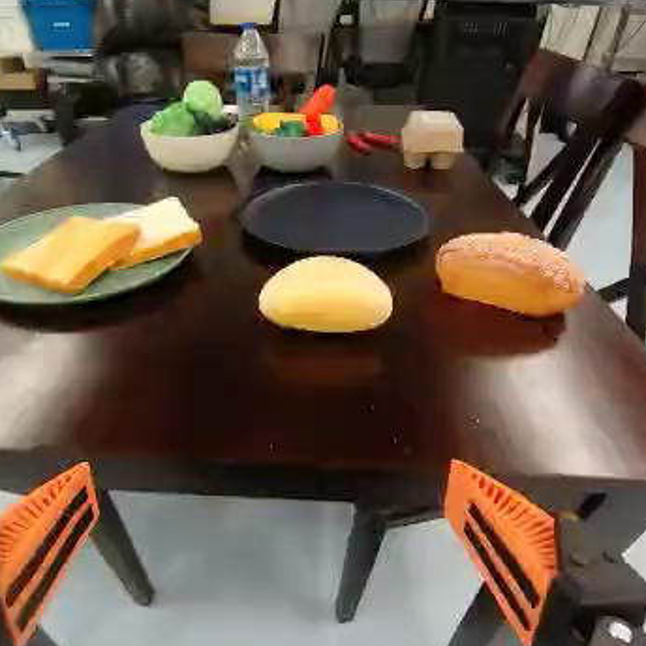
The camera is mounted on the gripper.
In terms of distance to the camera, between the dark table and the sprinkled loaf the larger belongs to the sprinkled loaf.
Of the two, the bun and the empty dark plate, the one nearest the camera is the bun.
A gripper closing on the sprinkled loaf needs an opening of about 71 mm.
